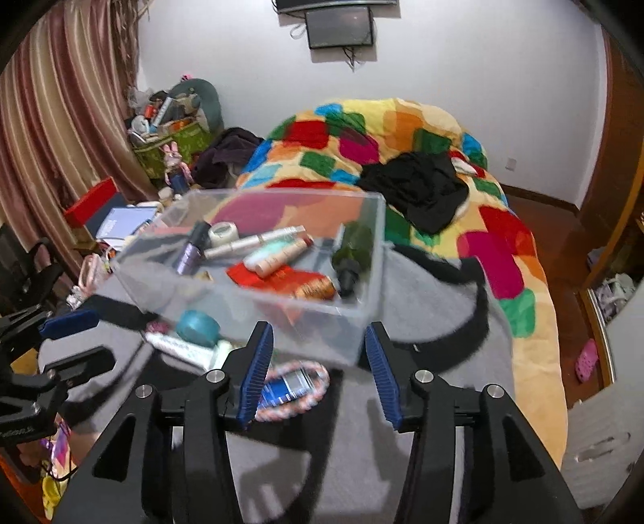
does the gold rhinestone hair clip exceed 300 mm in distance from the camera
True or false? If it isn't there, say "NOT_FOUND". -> NOT_FOUND
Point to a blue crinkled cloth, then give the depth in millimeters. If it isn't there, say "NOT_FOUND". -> NOT_FOUND
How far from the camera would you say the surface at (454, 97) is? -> 1148 mm
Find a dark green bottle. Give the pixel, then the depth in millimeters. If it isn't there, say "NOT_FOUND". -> (352, 254), 239 mm
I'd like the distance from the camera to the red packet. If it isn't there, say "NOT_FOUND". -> 241 mm
